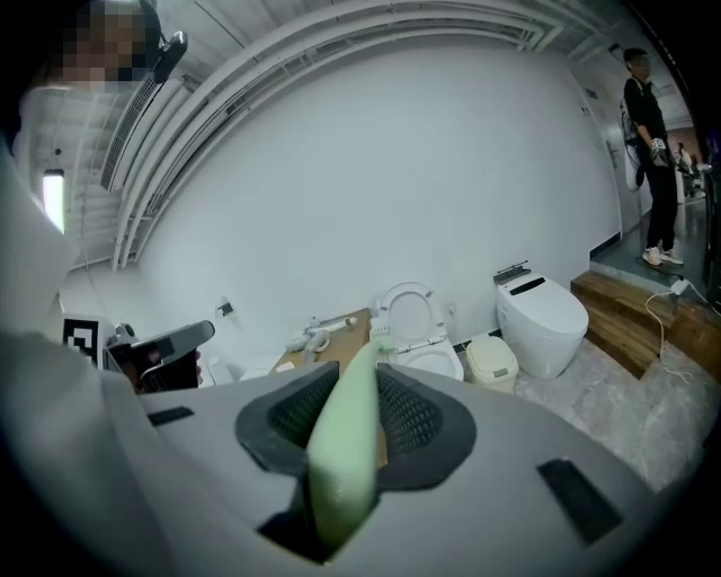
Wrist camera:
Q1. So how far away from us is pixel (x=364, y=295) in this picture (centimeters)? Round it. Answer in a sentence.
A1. It's about 124 cm away.

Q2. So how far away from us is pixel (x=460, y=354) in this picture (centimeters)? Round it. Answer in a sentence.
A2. It's about 123 cm away.

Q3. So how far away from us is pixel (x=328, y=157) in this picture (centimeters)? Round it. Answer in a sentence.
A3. It's about 102 cm away.

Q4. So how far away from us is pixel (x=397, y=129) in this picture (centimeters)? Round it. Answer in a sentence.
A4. It's about 91 cm away.

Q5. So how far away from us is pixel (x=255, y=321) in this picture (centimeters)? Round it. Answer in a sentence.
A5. It's about 145 cm away.

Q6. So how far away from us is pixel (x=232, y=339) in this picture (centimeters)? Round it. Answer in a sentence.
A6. It's about 158 cm away.

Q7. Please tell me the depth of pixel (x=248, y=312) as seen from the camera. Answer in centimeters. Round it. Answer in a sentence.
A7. That's 144 cm.

